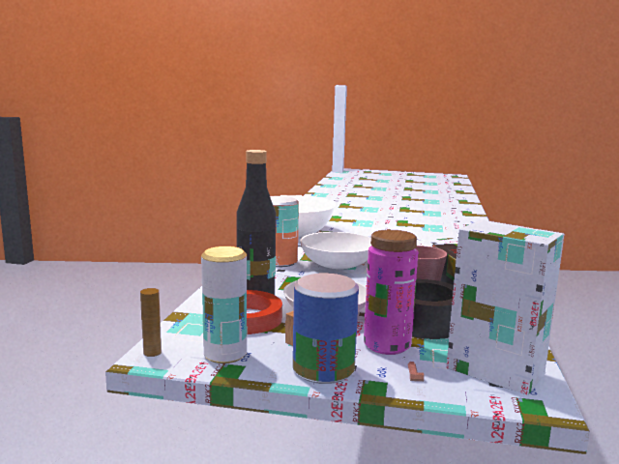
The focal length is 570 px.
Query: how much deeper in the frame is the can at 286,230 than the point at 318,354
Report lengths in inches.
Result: Roughly 15.9 in farther from the camera.
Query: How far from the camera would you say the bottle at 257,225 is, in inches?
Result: 33.3 in.
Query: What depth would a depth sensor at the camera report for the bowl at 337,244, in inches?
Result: The bowl at 337,244 sits about 44.9 in away.
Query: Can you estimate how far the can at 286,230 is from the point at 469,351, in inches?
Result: My estimate is 18.1 in.
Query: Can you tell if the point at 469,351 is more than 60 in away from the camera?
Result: no
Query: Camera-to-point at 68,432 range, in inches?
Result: Estimated at 74.1 in.
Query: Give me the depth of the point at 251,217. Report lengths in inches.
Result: 33.2 in or so.
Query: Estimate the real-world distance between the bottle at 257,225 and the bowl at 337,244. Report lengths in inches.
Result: Around 12.8 in.
